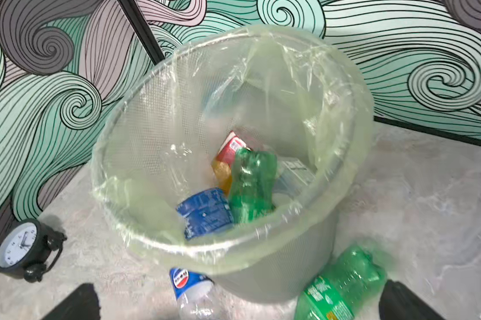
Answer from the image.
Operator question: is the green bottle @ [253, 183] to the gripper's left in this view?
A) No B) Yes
A
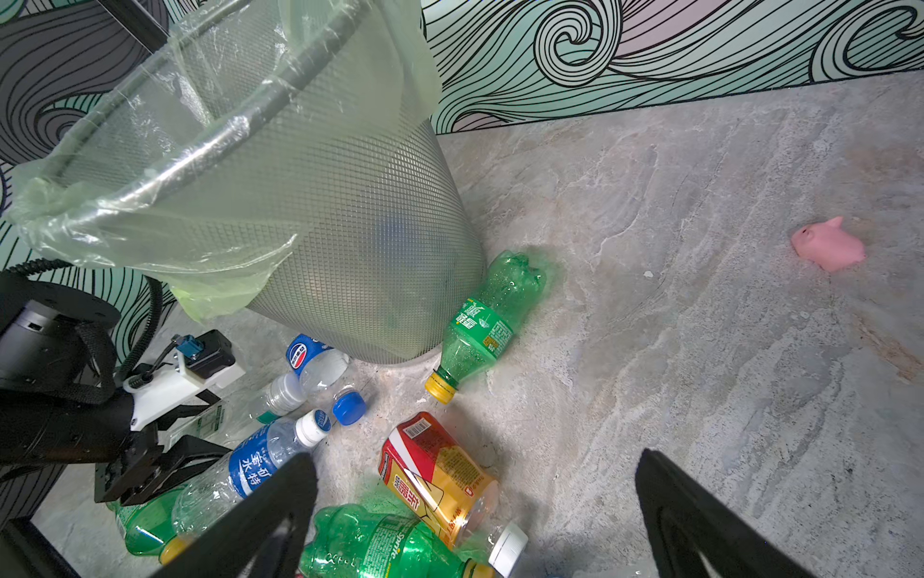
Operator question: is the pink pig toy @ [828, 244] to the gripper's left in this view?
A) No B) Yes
A
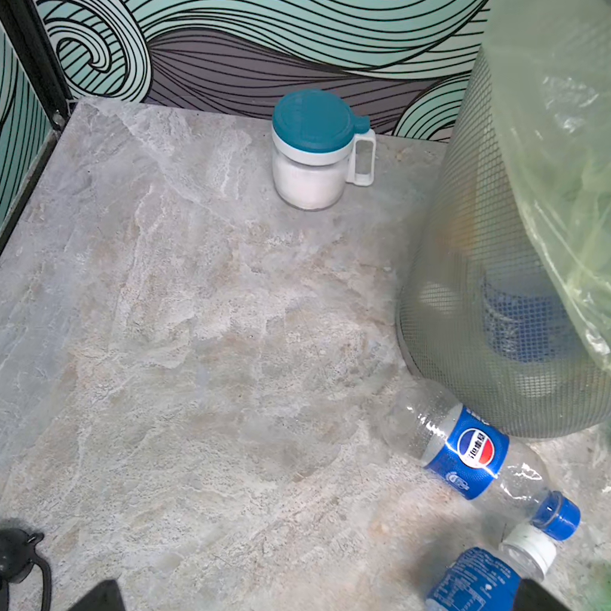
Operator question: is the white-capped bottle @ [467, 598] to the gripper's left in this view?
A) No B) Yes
A
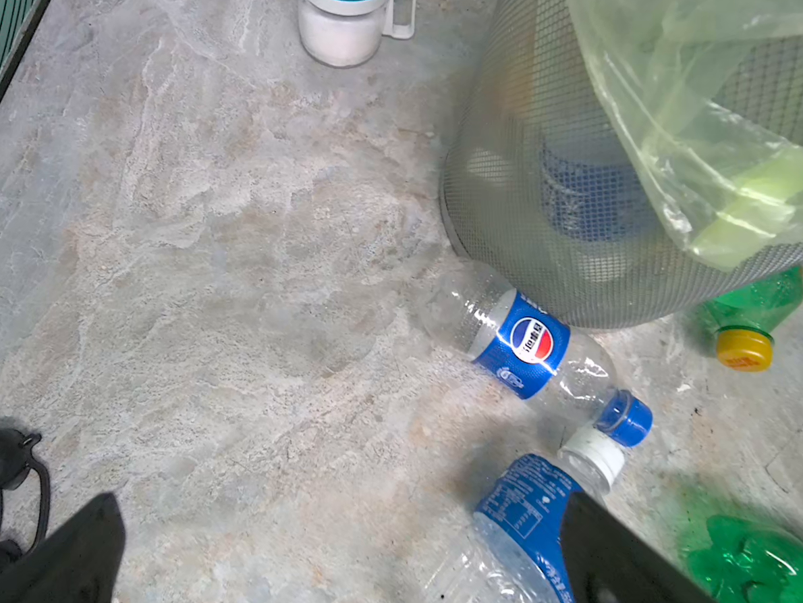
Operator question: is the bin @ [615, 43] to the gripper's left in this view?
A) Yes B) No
B
